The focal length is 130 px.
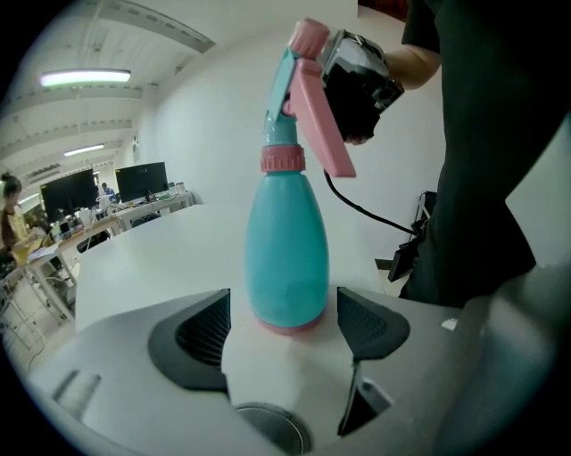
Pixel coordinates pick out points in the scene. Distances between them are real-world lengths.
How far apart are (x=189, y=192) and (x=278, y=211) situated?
1.948 m

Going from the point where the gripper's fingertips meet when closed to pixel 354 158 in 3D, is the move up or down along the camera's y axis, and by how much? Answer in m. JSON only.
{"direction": "up", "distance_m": 0.560}

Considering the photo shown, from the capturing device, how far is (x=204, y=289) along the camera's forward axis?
15.1cm

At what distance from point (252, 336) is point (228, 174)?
1.487 m

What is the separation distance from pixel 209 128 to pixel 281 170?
1715mm

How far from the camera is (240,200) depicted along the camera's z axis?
139.8 centimetres

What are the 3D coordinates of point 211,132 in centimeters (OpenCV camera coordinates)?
(-80.6, -100.9, 119.5)

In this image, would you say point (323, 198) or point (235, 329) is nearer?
point (235, 329)

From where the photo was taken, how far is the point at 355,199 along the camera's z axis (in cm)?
102.6

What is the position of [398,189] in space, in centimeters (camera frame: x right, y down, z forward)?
(91.8, -28.3, 88.0)

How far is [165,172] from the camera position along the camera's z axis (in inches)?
49.51

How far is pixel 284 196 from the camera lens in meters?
0.084

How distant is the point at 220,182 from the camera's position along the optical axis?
1.389 meters

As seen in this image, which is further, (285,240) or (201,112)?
(201,112)

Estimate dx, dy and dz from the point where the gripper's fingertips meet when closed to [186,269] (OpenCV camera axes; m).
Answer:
(-0.167, 0.021, 0.075)

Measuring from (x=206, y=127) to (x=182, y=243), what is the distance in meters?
1.592

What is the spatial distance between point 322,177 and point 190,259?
105.9cm

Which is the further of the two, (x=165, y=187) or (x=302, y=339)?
(x=165, y=187)

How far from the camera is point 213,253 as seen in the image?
23.3 centimetres

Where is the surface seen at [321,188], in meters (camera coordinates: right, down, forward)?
(0.307, -0.299, 1.080)

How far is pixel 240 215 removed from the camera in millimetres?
448

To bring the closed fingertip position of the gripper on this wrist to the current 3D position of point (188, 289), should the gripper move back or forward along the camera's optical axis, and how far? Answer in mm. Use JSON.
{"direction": "forward", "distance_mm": 37}

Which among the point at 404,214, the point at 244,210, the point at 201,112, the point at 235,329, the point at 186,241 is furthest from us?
the point at 201,112

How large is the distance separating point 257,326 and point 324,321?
0.217 ft

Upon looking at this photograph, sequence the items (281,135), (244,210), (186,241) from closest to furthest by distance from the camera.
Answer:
(281,135), (186,241), (244,210)

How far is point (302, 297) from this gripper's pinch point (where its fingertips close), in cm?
1.9

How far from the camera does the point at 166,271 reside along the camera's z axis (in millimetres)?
175
